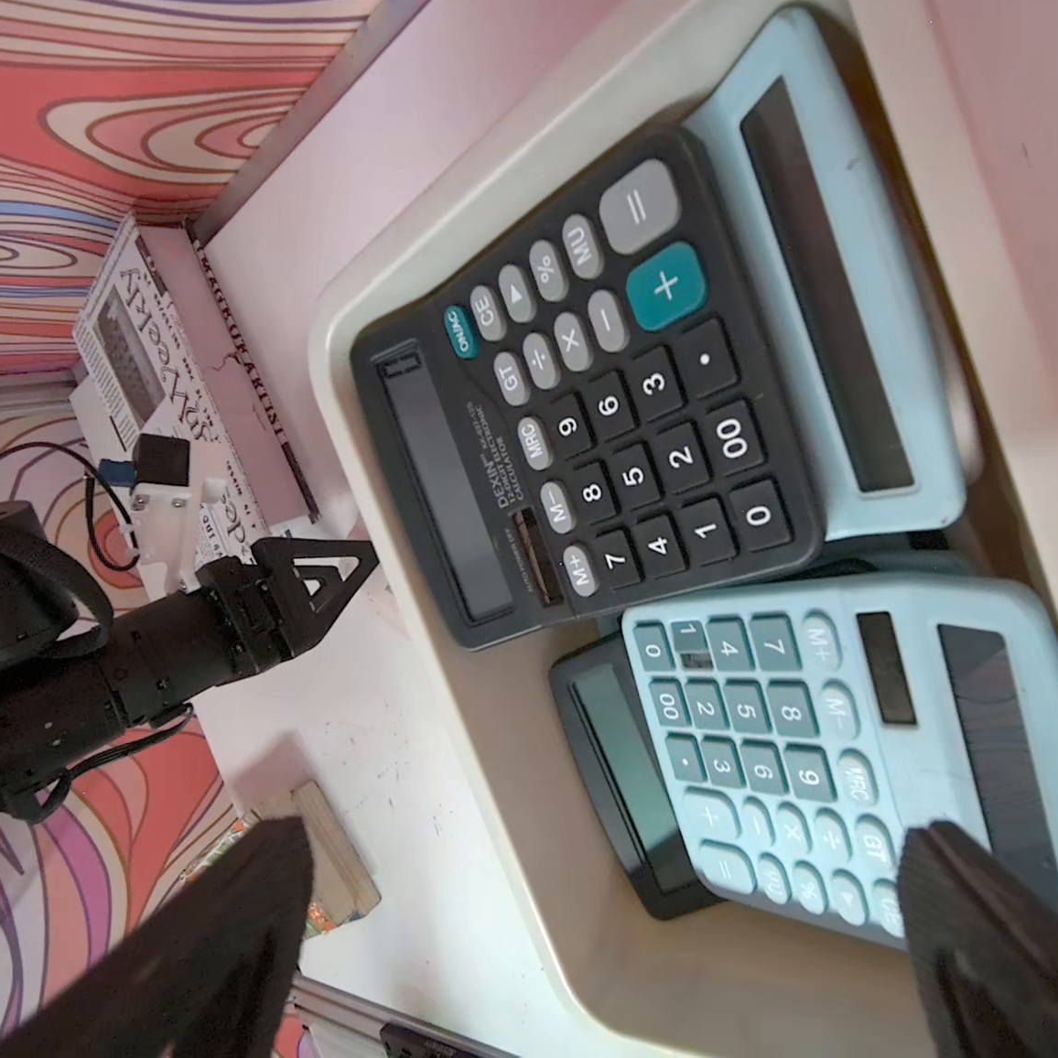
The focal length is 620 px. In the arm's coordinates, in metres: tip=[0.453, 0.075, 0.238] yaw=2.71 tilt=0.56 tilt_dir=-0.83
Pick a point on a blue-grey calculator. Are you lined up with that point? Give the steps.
Blue-grey calculator: pixel (869, 705)
Spot straight below the gripper: (808, 596)
Offset right in the picture ≈ 0.021 m
Offset up in the picture ≈ -0.028 m
Picture right, in the arm's axes = (cos(yaw), sin(yaw)) = (cos(2.71), sin(2.71)) = (-0.908, 0.418)
Picture up, in the arm's axes = (-sin(yaw), cos(yaw)) = (-0.418, -0.908)
Move = offset right × picture right + offset up × picture up = 0.021 × (-0.908, 0.418) + (-0.028) × (-0.418, -0.908) = (-0.007, 0.034) m
New position = tip + move = (0.453, 0.075) + (-0.007, 0.034) = (0.446, 0.109) m
Distance to move = √((-0.007)² + 0.034²) = 0.035 m
Lined up (within 0.02 m)? 0.035 ≥ 0.02, so no
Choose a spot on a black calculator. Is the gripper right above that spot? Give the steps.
Black calculator: pixel (569, 392)
Spot straight below the gripper: (808, 596)
Offset right in the picture ≈ -0.077 m
Offset up in the picture ≈ 0.057 m
Picture right, in the arm's axes = (cos(yaw), sin(yaw)) = (cos(2.71), sin(2.71)) = (-0.908, 0.418)
Picture up, in the arm's axes = (-sin(yaw), cos(yaw)) = (-0.418, -0.908)
Move = offset right × picture right + offset up × picture up = -0.077 × (-0.908, 0.418) + 0.057 × (-0.418, -0.908) = (0.046, -0.084) m
New position = tip + move = (0.453, 0.075) + (0.046, -0.084) = (0.499, -0.009) m
Distance to move = √(0.046² + (-0.084)²) = 0.096 m
Lined up (within 0.02 m)? 0.096 ≥ 0.02, so no
